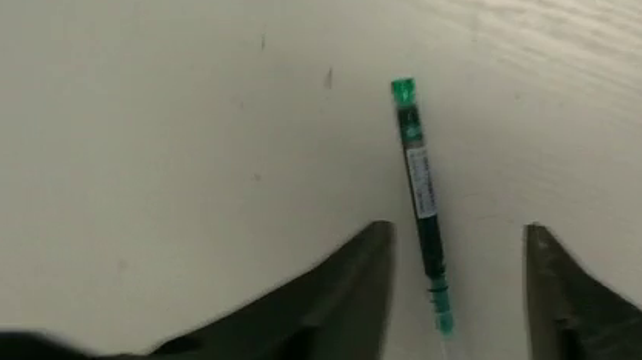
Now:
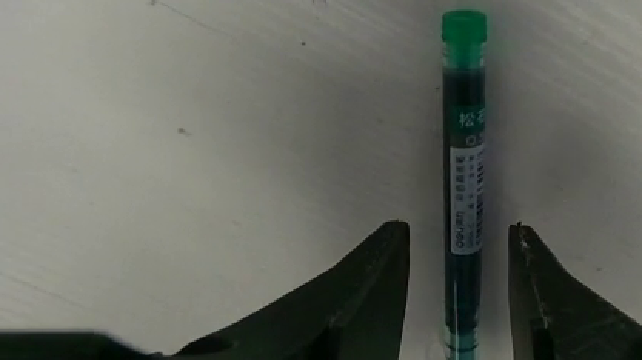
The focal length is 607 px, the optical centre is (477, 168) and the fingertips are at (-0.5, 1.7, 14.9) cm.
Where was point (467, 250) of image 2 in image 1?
[427, 213]
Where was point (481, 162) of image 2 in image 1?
[425, 157]
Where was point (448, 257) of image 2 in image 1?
[415, 219]
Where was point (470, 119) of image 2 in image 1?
[412, 131]
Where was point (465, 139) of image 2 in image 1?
[413, 143]
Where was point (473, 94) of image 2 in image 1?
[412, 117]
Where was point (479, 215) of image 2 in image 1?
[431, 191]
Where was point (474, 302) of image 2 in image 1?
[439, 253]
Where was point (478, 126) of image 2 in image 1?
[418, 136]
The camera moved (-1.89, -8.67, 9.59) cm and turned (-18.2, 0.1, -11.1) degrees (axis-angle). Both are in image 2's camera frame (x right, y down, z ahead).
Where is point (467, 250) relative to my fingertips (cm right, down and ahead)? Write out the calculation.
Same point in image 1: (427, 213)
Lens distortion: small
Without the rotation = (427, 213) rotated by (18.2, -0.1, 11.1) degrees = (436, 7)
Disparity in y = 7 - 250 = -243 px
Pixels from centre = 7 - 168 = -161 px
Depth = (focal length * move down - pixels from centre * move ahead) / disparity = (607 * (-8.67) - (-161) * 9.59) / (-243) = (-5262.69 - (-1543.99)) / (-243) = -3718.7 / (-243) = 15.3 cm
Right of the camera = (x - centre x) * depth / focal length = (467 - 477) * 15.3 / 607 = -0.3 cm
Down from the camera = (y - centre y) * depth / focal length = (250 - 168) * 15.3 / 607 = 2.1 cm
Offset = (right, down, depth) - fingertips = (-0.3, 2.1, 15.3) - (-0.5, 1.7, 14.9) = (0.2, 0.4, 0.4) cm
Between the fingers? yes
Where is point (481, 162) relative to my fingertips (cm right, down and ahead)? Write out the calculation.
Same point in image 1: (425, 157)
Lens distortion: small
Without the rotation = (425, 157) rotated by (18.2, -0.1, 11.1) degrees = (444, -53)
Disparity in y = -53 - 162 = -215 px
Pixels from centre = -53 - 168 = -221 px
Depth = (focal length * move down - pixels from centre * move ahead) / disparity = (607 * (-8.67) - (-221) * 9.59) / (-215) = (-5262.69 - (-2119.39)) / (-215) = -3143.3 / (-215) = 14.6 cm
Right of the camera = (x - centre x) * depth / focal length = (481 - 477) * 14.6 / 607 = 0.1 cm
Down from the camera = (y - centre y) * depth / focal length = (162 - 168) * 14.6 / 607 = -0.1 cm
Offset = (right, down, depth) - fingertips = (0.1, -0.1, 14.6) - (-0.5, 1.7, 14.9) = (0.6, -1.8, -0.3) cm
Between the fingers? maybe
